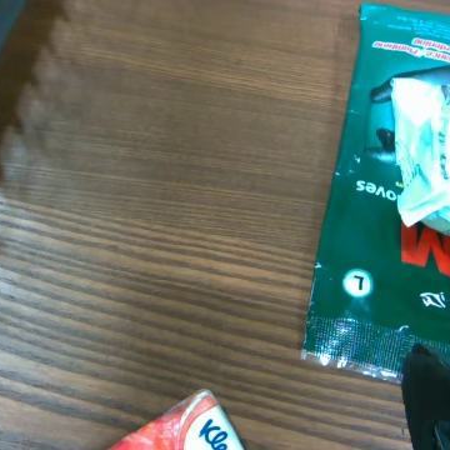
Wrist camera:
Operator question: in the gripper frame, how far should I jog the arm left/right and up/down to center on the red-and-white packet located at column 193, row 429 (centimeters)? Right: 0.1 cm and down: 8.3 cm.
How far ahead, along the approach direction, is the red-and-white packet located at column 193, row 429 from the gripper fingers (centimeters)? About 4.7 cm.
